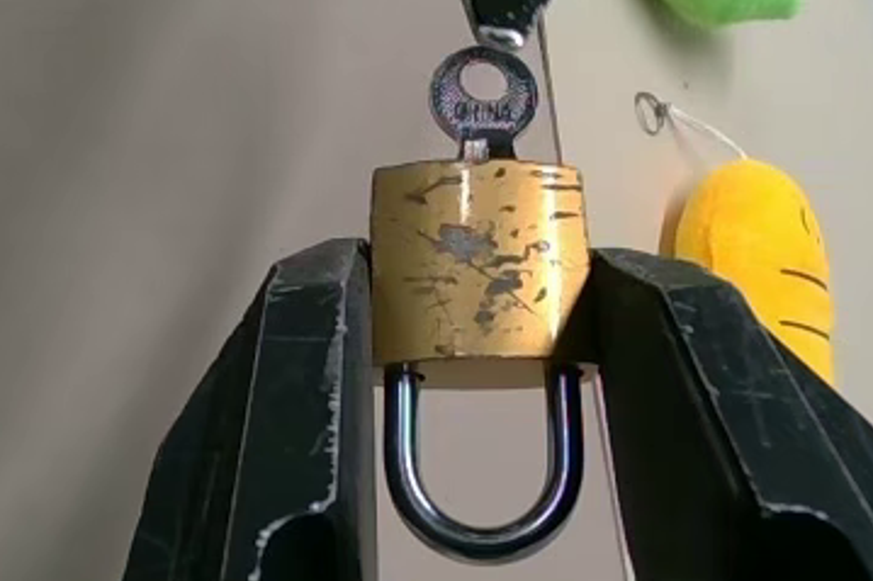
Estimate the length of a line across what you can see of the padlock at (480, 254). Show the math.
Actual span: about 6.0 cm
Endpoints: (475, 47), (488, 560)
Span in the image = sqrt((488 - 475)^2 + (560 - 47)^2) = 513 px
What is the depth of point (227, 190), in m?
0.19
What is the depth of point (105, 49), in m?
0.18
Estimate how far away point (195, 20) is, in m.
0.19
